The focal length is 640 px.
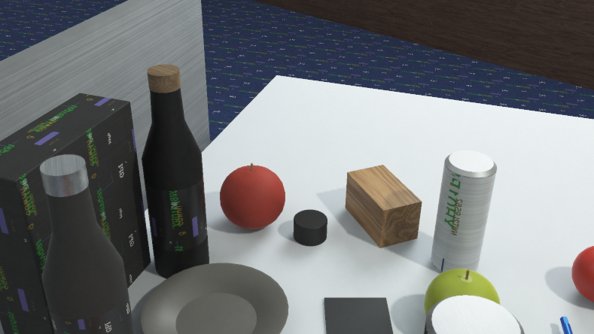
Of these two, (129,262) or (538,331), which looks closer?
(538,331)

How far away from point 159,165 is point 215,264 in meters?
0.134

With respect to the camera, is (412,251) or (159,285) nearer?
(159,285)

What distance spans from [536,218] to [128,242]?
496 millimetres

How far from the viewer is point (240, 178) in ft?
2.431

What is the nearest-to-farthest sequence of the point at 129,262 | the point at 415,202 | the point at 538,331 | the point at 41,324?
1. the point at 41,324
2. the point at 538,331
3. the point at 129,262
4. the point at 415,202

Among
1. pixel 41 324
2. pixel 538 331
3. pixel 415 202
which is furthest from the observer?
pixel 415 202

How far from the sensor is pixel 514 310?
656 millimetres

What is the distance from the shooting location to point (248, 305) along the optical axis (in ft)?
2.140

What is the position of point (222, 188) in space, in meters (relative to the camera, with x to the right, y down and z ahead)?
(-0.088, 0.025, 0.754)

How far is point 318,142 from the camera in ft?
3.180

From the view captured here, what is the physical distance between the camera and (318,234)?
2.423 ft

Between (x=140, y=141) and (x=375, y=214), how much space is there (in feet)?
1.619

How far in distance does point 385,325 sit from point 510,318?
16.6 centimetres

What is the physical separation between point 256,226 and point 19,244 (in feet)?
0.952

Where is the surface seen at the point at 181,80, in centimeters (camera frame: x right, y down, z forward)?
(-21.2, -16.0, 117.2)

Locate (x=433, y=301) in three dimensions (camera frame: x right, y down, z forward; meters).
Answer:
(0.128, 0.126, 0.597)

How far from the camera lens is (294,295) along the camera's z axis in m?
0.673

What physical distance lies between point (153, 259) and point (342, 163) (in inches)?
12.52

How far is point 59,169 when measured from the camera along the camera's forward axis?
439mm

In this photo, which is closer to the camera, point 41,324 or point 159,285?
point 41,324

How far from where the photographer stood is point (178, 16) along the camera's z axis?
1120mm

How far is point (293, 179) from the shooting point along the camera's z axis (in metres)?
0.875
